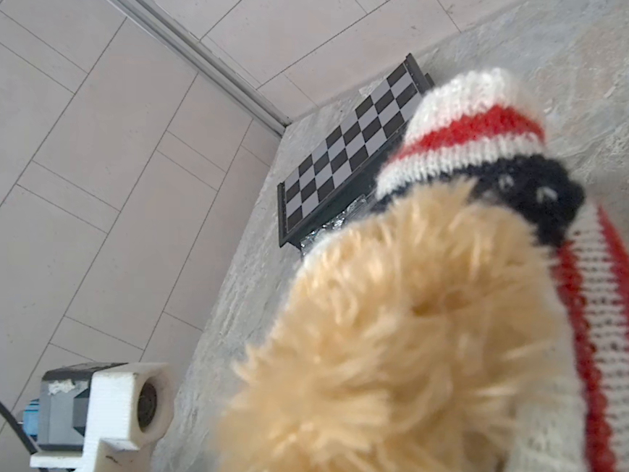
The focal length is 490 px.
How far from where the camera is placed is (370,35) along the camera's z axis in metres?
0.69

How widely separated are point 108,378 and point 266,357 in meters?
0.16

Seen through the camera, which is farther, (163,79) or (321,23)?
(163,79)

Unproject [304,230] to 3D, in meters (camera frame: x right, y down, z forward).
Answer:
(-0.011, -0.005, 0.596)

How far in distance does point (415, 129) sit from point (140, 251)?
72.4 centimetres

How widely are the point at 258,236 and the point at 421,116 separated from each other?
0.65 m

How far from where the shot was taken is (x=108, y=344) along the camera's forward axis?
2.414 feet

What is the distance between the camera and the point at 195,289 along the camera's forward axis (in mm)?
820

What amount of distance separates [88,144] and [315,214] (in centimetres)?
39.1

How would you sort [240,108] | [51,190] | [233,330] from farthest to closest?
[240,108] → [51,190] → [233,330]

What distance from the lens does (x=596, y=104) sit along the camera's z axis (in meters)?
0.39

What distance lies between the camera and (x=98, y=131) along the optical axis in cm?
76.3

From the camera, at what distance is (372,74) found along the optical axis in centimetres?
75.4

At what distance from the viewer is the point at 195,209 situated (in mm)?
835

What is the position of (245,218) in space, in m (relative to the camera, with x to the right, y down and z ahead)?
(-0.122, -0.028, 0.886)

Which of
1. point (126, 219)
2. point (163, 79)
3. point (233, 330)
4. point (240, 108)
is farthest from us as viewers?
point (240, 108)

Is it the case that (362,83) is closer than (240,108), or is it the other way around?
(362,83)

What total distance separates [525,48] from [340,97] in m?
0.35

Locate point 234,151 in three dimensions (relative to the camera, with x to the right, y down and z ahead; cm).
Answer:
(-14.3, -14.1, 89.0)

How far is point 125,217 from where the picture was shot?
0.77m

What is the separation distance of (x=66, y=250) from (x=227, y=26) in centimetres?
39.6

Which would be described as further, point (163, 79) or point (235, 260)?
point (163, 79)

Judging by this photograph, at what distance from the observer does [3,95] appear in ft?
2.29
